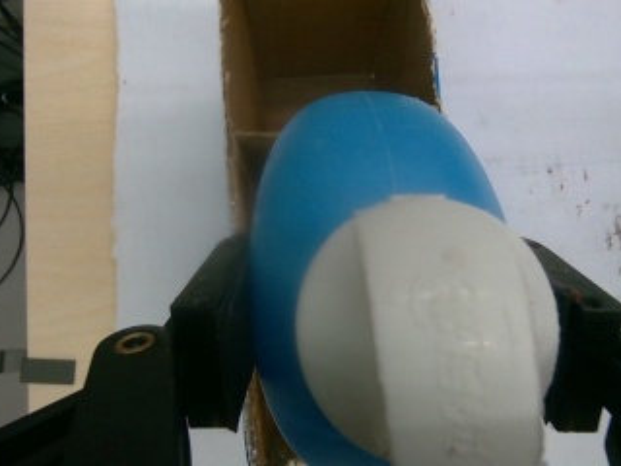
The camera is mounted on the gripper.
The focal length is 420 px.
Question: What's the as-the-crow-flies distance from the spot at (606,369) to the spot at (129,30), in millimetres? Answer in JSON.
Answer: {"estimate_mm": 431}

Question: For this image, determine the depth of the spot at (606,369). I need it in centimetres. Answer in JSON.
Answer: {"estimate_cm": 6.9}

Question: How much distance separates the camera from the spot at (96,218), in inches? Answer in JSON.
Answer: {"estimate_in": 15.0}

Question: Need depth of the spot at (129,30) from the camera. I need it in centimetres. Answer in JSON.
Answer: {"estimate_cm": 38.4}

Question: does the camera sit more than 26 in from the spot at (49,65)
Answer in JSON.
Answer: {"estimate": false}

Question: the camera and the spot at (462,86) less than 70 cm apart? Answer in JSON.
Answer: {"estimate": true}

